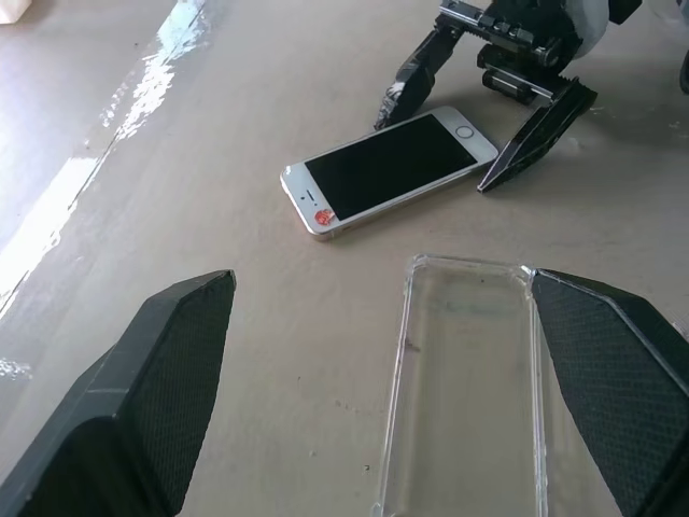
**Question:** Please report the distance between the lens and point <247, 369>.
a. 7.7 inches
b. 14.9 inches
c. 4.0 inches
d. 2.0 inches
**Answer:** a

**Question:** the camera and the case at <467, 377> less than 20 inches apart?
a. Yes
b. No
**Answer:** a

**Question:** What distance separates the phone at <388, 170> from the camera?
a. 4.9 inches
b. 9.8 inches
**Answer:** b

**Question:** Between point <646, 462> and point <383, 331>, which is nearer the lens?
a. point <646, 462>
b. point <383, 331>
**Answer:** a

